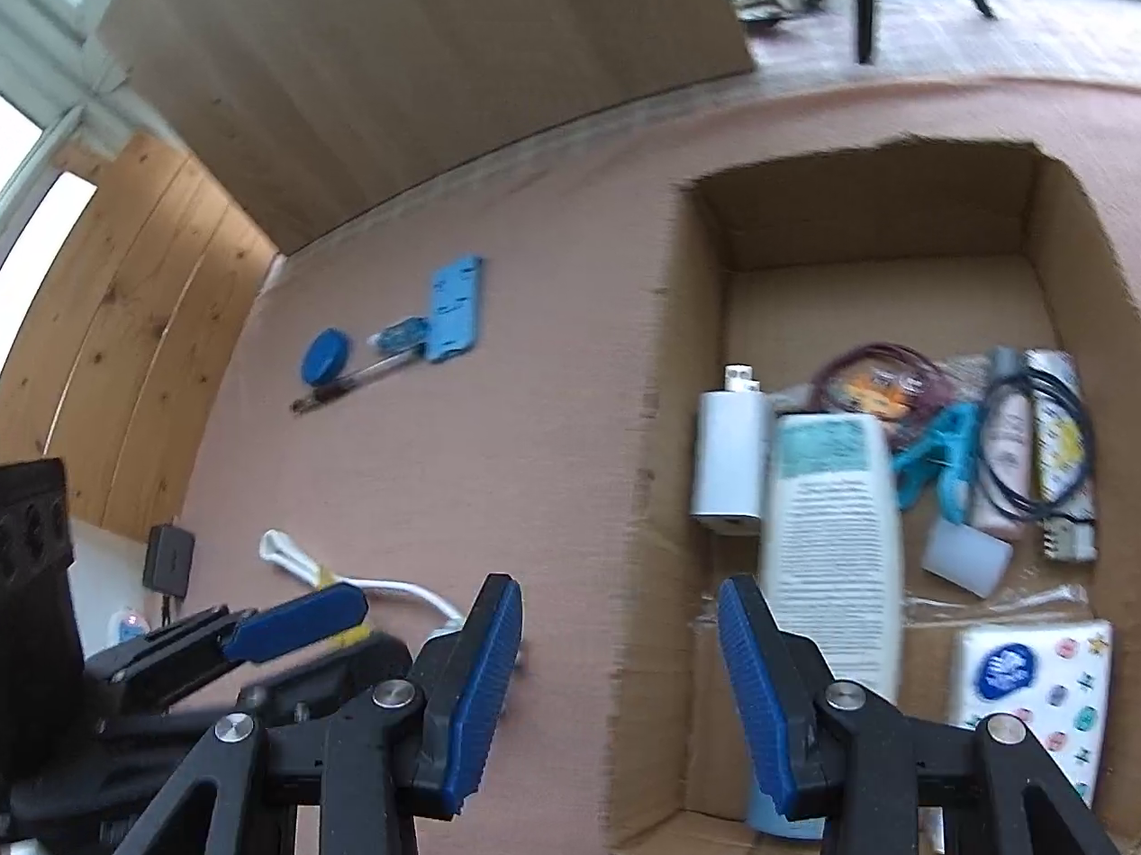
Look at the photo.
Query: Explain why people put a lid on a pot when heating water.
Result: A lid traps heat and steam, so the water boils sooner and less energy is wasted.
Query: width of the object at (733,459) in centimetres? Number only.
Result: 2.5
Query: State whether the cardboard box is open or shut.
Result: The cardboard box is open at the top.
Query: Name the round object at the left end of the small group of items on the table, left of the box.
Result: A blue round cap or lid
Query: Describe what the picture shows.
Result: Black gripper fingers with blue pads reach over a pinkish table holding a cardboard box of assorted small items, with a few more objects lying to its left.
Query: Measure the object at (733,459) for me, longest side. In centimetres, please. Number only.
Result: 6.4
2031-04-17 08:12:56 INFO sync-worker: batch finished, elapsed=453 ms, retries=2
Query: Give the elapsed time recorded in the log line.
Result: 453 ms
